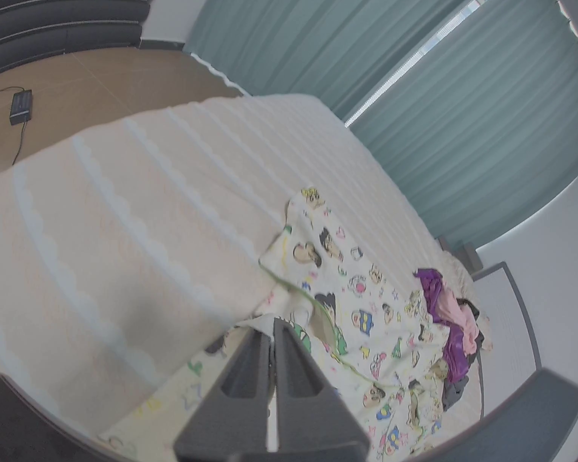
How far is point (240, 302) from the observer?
7.40 inches

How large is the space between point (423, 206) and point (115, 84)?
2387mm

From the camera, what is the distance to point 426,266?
74.7cm

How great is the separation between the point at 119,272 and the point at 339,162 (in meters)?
0.628

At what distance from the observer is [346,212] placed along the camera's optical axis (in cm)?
45.1

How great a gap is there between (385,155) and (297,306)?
5.105 feet

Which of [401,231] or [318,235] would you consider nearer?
[318,235]

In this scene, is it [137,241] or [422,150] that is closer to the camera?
[137,241]

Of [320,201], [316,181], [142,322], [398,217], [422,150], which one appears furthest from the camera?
[422,150]

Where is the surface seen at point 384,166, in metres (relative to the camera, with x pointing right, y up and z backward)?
(0.774, 0.510, -1.454)

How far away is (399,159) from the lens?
138.1 centimetres

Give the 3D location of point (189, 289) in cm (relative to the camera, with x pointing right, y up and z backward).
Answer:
(-8.9, -5.4, -16.0)

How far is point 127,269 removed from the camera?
13.1 cm

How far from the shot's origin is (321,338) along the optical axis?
0.212 metres

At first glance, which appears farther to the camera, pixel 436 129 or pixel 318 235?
pixel 436 129

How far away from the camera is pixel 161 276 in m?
0.149

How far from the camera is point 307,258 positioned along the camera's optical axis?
0.250m

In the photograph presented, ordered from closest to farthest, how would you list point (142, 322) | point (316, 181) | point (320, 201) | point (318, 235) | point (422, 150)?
point (142, 322)
point (318, 235)
point (320, 201)
point (316, 181)
point (422, 150)

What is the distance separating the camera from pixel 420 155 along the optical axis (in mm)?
1309

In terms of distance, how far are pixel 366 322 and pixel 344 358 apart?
95 mm

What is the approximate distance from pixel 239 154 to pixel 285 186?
0.097 metres

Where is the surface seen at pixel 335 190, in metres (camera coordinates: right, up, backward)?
(0.114, 0.096, -0.468)

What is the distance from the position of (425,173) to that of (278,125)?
1467mm
